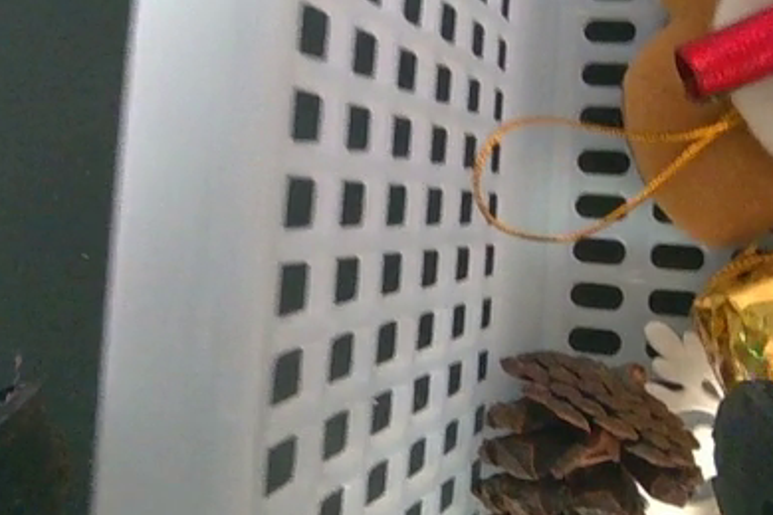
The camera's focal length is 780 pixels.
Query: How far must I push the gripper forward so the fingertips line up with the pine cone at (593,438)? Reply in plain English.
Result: 28 mm or so.
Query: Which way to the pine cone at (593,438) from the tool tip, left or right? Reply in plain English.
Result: Right, as far as I can tell.
